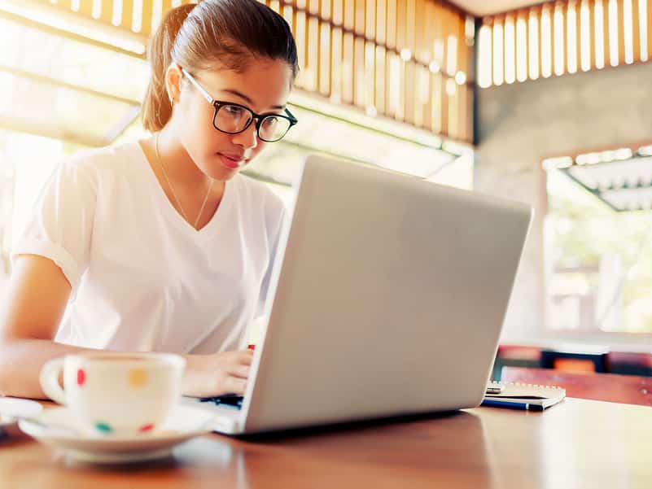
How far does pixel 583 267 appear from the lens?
5.08m

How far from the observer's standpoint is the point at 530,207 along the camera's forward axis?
2.79ft

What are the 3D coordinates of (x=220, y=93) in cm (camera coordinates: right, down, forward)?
(-18, -26, 111)

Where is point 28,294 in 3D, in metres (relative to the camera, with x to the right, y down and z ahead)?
(-0.43, 0.07, 0.94)

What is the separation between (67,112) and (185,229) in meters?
2.39

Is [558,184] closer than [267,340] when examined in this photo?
No

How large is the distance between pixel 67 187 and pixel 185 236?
0.22m

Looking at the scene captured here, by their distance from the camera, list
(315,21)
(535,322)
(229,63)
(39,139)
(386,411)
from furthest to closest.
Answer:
(535,322) > (315,21) > (39,139) > (229,63) > (386,411)

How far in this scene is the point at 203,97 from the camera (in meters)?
1.14

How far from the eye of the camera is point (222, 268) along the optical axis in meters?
1.26

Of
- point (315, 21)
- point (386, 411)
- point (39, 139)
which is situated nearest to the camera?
point (386, 411)

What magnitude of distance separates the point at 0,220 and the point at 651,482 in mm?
3183

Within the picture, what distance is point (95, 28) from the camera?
318 cm

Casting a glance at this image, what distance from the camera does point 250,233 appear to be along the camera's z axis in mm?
1352

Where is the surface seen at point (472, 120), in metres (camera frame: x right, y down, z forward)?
(1.27, -1.07, 5.72)

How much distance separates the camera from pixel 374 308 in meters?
0.69

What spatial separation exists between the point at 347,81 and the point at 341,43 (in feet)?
0.86

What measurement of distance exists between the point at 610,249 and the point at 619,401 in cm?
376

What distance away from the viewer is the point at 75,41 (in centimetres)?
317

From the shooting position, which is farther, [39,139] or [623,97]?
[623,97]

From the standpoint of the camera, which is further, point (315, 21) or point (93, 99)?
point (315, 21)

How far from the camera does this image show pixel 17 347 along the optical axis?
2.84ft

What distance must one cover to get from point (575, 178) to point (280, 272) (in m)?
5.06
